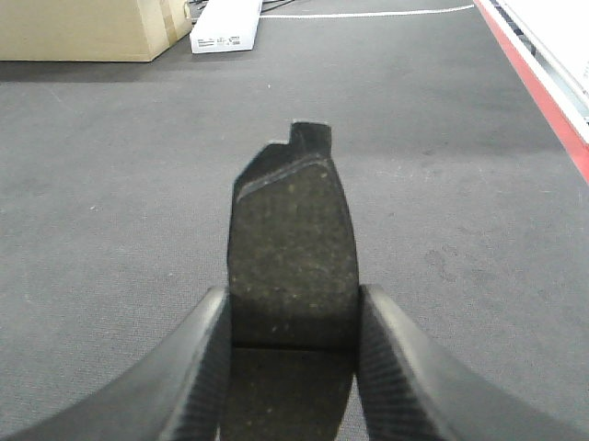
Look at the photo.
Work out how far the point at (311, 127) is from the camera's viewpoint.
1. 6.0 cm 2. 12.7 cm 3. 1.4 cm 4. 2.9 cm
2

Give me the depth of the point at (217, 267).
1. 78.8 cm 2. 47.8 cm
2

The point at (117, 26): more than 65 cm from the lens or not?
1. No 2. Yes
2

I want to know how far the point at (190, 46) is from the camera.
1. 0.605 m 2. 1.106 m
2

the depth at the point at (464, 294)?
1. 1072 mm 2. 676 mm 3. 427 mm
3

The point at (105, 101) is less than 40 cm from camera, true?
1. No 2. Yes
1

